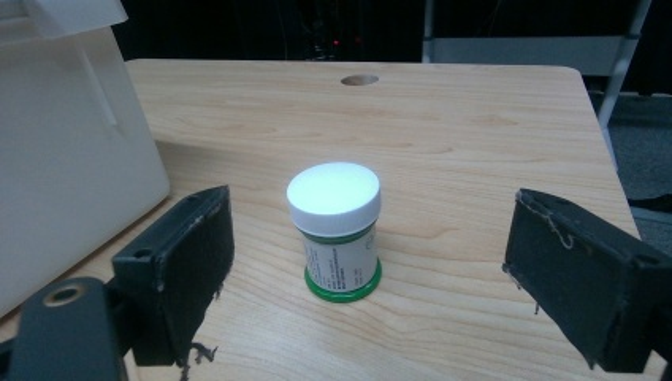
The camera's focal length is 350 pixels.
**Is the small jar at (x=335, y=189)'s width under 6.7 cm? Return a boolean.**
true

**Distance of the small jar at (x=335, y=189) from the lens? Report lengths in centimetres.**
14.6

